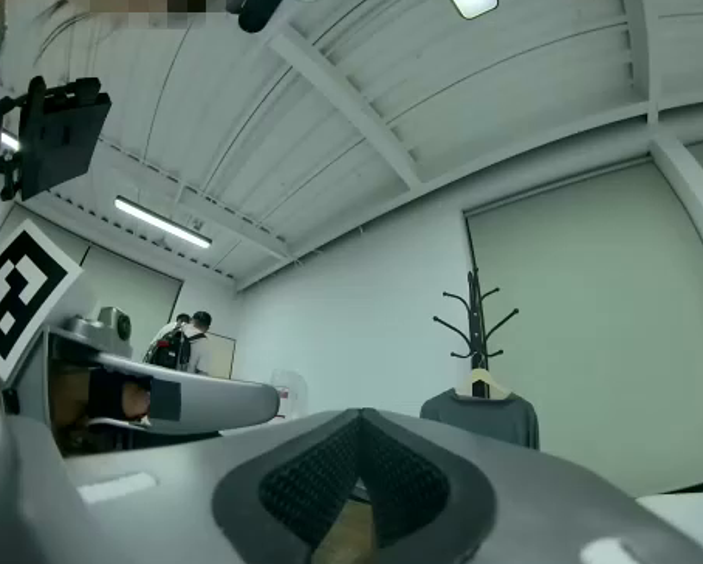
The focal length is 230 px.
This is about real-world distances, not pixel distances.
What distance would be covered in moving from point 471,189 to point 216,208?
263.7 centimetres

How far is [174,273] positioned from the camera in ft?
11.730

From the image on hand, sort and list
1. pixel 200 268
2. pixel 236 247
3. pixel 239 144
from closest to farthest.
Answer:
pixel 239 144 < pixel 236 247 < pixel 200 268

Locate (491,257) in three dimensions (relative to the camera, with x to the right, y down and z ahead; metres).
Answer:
(1.000, -0.182, 1.505)

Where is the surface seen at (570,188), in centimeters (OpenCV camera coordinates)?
(156.4, -70.8, 122.7)

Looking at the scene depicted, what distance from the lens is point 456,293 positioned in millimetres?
1481

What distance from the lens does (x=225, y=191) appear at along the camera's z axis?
7.545 ft

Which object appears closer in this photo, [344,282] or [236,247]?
[344,282]

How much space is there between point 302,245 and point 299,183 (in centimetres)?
86.3

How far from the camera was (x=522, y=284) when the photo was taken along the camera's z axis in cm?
128.6

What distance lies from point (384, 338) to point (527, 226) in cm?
135.0

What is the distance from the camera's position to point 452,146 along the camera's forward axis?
1615mm

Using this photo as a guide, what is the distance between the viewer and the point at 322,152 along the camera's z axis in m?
1.834

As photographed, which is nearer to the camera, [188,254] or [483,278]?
[483,278]

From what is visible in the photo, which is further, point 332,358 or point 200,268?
point 200,268

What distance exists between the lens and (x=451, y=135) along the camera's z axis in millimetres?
1539

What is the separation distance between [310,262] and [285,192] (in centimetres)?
94.2

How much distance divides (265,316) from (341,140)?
2.529m

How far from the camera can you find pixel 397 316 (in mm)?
1748

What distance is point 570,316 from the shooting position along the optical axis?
39.79 inches

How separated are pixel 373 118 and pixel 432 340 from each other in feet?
5.111

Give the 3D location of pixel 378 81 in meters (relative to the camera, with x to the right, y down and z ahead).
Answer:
(0.154, -1.330, 1.280)

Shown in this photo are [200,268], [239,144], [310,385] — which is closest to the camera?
[239,144]
